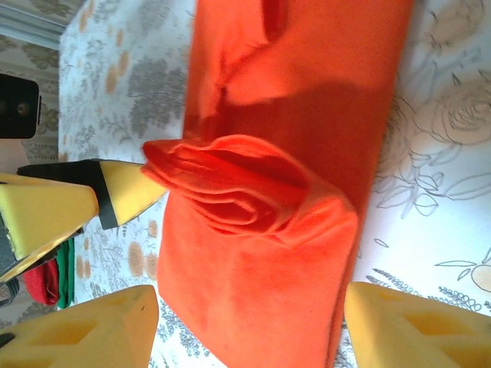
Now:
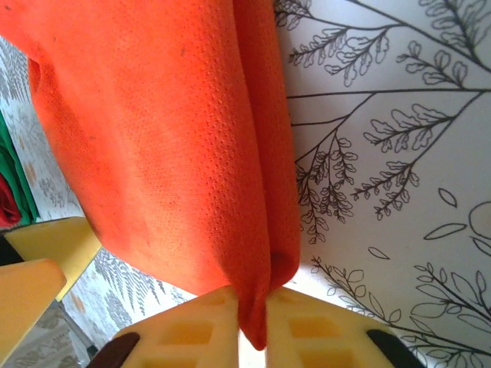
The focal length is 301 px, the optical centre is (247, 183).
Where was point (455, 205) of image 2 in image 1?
out of view
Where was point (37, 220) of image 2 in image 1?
[71, 303]
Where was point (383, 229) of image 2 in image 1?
out of view
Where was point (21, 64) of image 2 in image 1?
hidden
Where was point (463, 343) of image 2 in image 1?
out of view
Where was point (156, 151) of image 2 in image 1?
out of view
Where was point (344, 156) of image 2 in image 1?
out of view
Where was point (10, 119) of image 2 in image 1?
hidden
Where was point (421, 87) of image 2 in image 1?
out of view
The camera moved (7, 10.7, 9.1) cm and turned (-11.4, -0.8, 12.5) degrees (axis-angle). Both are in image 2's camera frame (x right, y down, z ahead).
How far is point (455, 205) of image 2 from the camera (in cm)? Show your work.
In image 1: out of view, so can't triangulate
Depth ≈ 6.5 cm
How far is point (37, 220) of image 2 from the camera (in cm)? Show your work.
In image 1: (71, 303)
Lens distortion: small
Without the rotation = (71, 303) rotated by (11.4, 0.8, -12.5) degrees = (110, 269)
Shift in x = 110 - 37 = 73 px
Pixels from centre = 110 - 247 = -137 px
Depth = (focal length · move right - pixels from centre · move ahead) / shift = (301 · 7 - (-137) · 9.1) / 73 = (2107 - (-1246.7)) / 73 = 3353.7 / 73 = 45.9 cm
